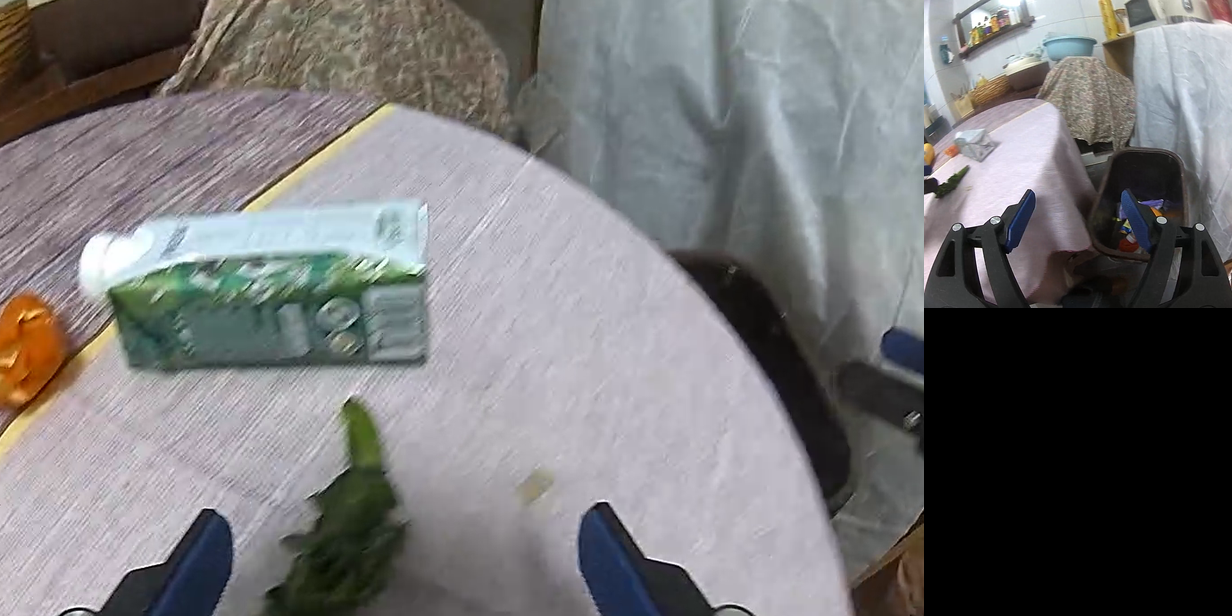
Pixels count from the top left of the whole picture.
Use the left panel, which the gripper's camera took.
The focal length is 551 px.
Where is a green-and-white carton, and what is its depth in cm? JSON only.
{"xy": [271, 292], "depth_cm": 17.4}
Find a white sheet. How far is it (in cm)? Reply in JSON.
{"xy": [807, 109], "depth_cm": 37.8}
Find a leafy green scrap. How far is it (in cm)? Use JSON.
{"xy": [338, 555], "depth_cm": 14.4}
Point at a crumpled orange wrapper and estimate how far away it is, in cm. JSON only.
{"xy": [13, 352], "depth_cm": 18.5}
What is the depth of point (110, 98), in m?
0.58
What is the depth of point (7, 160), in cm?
37.2
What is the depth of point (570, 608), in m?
0.14
